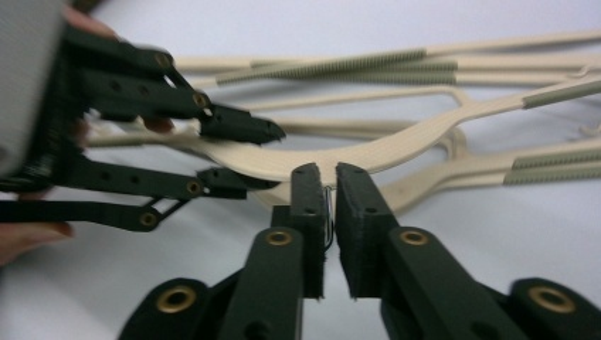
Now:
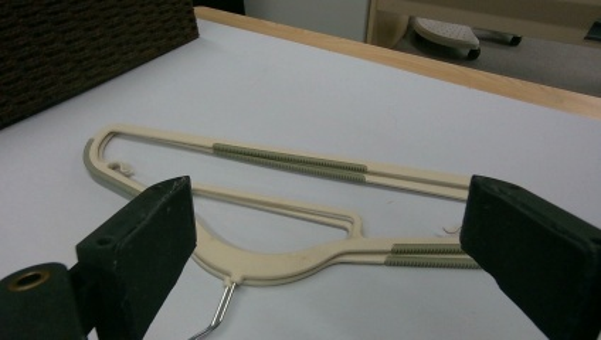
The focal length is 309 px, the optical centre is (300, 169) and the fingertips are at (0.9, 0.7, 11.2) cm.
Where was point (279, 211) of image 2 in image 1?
[354, 136]
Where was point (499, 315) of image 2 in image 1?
out of view
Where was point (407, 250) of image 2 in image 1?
[534, 163]
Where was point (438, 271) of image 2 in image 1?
[577, 184]
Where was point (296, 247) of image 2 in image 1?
[388, 179]
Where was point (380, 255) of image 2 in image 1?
[496, 174]
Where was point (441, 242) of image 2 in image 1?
[579, 149]
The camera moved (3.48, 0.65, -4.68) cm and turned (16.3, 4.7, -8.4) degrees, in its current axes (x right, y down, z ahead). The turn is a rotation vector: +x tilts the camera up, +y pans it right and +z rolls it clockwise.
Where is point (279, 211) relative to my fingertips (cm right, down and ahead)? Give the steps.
In image 1: (354, 136)
Lens distortion: small
With the camera's turn undone = (354, 136) rotated by (-16.3, -4.7, 8.4) degrees = (326, 231)
Shift in x = 326 − 279 = 47 px
Pixels from centre = 326 − 300 = 26 px
Depth = (focal length × move right − pixels from centre × move ahead) / shift = (309 × 3.48 − 26 × (-4.68)) / 47 = (1075.32 − (-121.68)) / 47 = 1197 / 47 = 25.5 cm
Right of the camera = (x − centre x) × depth / focal length = (279 − 300) × 25.5 / 309 = -1.7 cm
Down from the camera = (y − centre y) × depth / focal length = (211 − 169) × 25.5 / 309 = 3.5 cm
Offset = (right, down, depth) − fingertips = (-1.7, 3.5, 25.5) − (0.9, 0.7, 11.2) = (-2.6, 2.8, 14.3) cm
Between the fingers? no
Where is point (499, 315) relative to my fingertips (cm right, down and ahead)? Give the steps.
In image 1: out of view, so can't triangulate
Depth by eye ≈ 19.1 cm
Right of the camera ≈ 12.5 cm
Down from the camera ≈ 9.1 cm
Offset = (right, down, depth) − fingertips = (12.5, 9.1, 19.1) − (0.9, 0.7, 11.2) = (11.6, 8.4, 7.9) cm
Between the fingers? no
